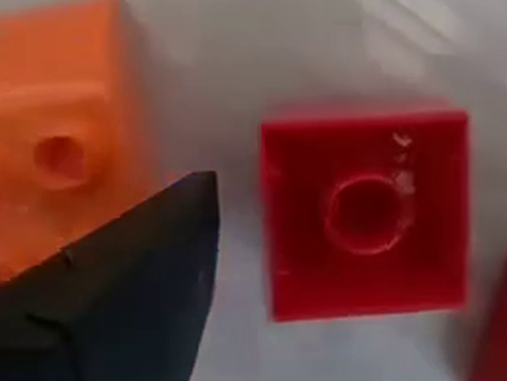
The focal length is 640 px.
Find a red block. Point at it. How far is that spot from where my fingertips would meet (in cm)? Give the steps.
Where the fingertips would meet: pixel (386, 208), depth ≈ 10.9 cm
Red block: pixel (366, 171), depth ≈ 9.9 cm
Ahead = object depth - fingertip depth = 9.9 - 10.9 = -1.0 cm
Right of the fingertips ≈ -0.4 cm
Down from the fingertips ≈ -0.7 cm
Total distance = √(ahead² + right² + down²) = √((-1.0)² + (-0.4)² + (-0.7)²) = 1.3 cm
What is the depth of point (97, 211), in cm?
9.7
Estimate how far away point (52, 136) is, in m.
0.095
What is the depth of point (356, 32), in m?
0.117
